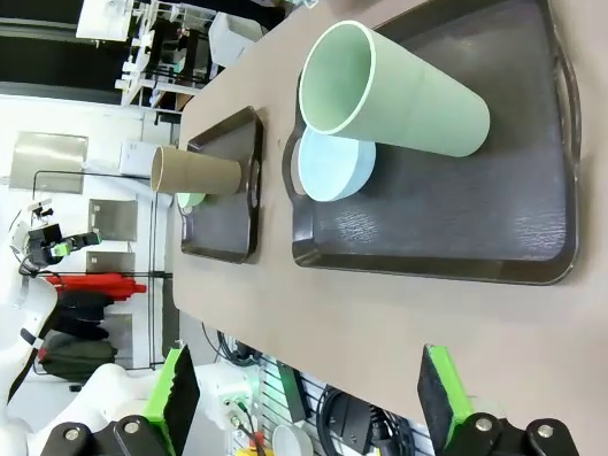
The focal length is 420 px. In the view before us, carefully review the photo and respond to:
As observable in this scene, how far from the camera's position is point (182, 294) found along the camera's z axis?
1066 mm

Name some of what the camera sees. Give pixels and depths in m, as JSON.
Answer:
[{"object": "pale green tumbler", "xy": [393, 87], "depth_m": 0.270}]

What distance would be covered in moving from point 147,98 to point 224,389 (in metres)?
3.135

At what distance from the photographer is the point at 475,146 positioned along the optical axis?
1.168 feet

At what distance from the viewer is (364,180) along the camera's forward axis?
0.459 meters

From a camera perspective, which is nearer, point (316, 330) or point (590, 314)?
point (590, 314)

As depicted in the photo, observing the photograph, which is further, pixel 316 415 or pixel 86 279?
pixel 86 279

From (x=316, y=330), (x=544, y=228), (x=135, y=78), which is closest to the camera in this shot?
(x=544, y=228)

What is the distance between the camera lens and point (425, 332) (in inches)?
16.16

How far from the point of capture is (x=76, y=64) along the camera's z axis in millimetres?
3680

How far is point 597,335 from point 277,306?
0.481 metres

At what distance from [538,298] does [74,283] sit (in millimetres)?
3915

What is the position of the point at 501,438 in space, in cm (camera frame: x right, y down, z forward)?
(5.6, 5.8, 9.8)

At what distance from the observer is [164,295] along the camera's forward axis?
4.255m

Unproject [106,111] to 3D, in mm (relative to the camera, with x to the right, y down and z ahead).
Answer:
(-2019, -1206, 3843)

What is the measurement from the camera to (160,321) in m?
4.268

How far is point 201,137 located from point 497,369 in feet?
2.625

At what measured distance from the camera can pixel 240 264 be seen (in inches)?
30.42
